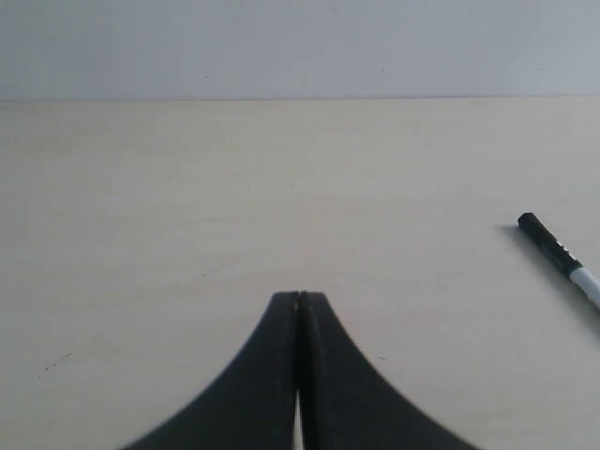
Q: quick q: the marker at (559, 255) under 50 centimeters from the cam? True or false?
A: true
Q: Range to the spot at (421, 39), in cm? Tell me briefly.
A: The spot at (421, 39) lies at roughly 64.0 centimeters from the camera.
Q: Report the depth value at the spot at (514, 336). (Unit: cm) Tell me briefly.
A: The spot at (514, 336) is at a depth of 33.3 centimeters.
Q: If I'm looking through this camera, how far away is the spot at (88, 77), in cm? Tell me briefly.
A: The estimated depth of the spot at (88, 77) from the camera is 61.3 centimeters.
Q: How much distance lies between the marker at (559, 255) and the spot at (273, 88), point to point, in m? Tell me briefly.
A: The distance of the marker at (559, 255) from the spot at (273, 88) is about 0.421 meters.
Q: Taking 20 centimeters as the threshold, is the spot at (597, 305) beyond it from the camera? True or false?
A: true
